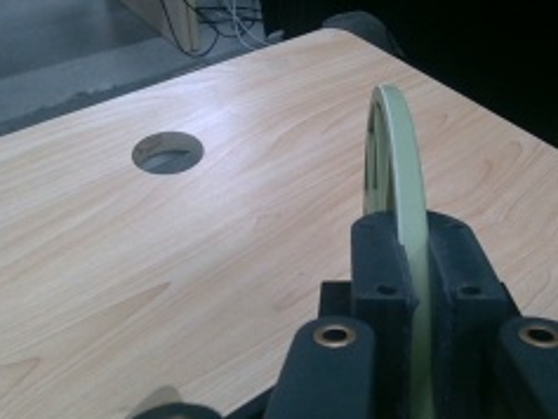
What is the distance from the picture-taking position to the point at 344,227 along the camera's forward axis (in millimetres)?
333

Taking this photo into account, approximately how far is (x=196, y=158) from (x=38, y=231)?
0.364ft

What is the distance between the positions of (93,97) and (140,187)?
1.229m

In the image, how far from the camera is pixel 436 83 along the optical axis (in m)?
0.464

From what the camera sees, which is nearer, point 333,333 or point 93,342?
point 333,333

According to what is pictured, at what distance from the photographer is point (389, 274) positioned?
0.083 m

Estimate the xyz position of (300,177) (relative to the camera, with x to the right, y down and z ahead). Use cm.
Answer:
(1.6, -2.3, 36.8)

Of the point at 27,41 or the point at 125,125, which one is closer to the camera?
the point at 125,125

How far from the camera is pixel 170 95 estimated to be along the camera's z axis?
0.439 metres

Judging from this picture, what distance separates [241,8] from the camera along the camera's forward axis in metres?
1.877

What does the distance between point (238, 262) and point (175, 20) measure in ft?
4.866

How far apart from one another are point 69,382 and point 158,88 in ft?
0.860

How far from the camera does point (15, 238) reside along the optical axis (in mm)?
325

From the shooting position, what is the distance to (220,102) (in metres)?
0.434

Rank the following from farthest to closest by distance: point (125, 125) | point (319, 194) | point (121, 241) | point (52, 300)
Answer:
1. point (125, 125)
2. point (319, 194)
3. point (121, 241)
4. point (52, 300)

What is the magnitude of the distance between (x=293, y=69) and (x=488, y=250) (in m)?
0.252

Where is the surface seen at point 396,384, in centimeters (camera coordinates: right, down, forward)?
(1.9, 2.8, 7.8)

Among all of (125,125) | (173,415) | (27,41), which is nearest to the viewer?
(173,415)

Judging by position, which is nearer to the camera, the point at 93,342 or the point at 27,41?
the point at 93,342

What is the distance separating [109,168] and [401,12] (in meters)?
1.219

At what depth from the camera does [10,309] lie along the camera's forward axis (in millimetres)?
290

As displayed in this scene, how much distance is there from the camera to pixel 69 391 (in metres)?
0.256

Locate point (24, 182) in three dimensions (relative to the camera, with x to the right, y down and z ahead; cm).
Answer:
(-16.4, -1.7, 36.1)
